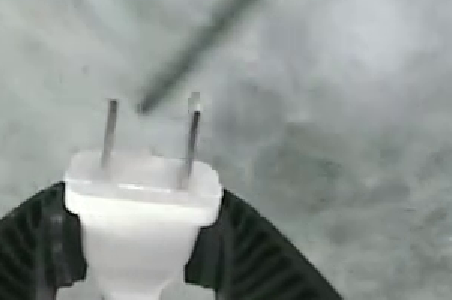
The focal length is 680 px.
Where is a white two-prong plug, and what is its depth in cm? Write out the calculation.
Location: (141, 189)
Opposite edges: (83, 240), (219, 208)
Apparent size = √((219 - 83)² + (240 - 208)²) = 140 px
Physical size ≈ 2.4 cm
Depth = focal length × physical size / apparent size = 680 × 2.4 / 140 = 11.7 cm
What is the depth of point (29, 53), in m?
0.159
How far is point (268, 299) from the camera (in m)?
0.098
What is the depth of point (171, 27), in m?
0.156
